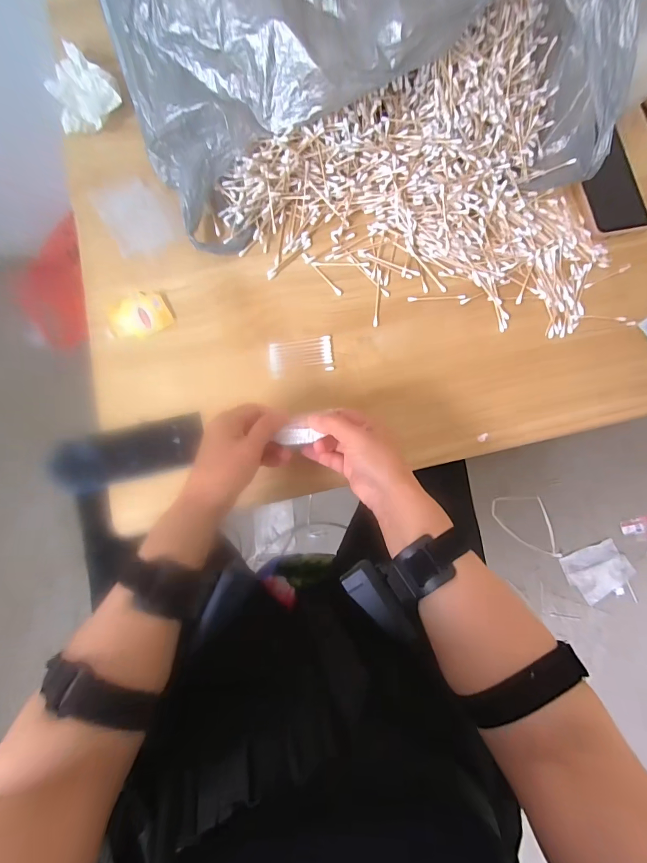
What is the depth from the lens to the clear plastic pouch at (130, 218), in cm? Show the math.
Edges: (117, 183), (160, 252)
Physical span parallel to the image plane ≈ 9.9 cm
Apparent span = sqrt((160 - 117)^2 + (252 - 183)^2) = 81 px
Focal length ≈ 380 px
Depth = focal length * physical span / apparent span = 380 * 9.9 / 81 = 46.4 cm
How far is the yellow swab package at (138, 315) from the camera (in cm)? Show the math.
Edges: (108, 327), (171, 307)
Physical span parallel to the image plane ≈ 7.8 cm
Apparent span = sqrt((171 - 108)^2 + (327 - 307)^2) = 66 px
Depth = focal length * physical span / apparent span = 380 * 7.8 / 66 = 44.9 cm
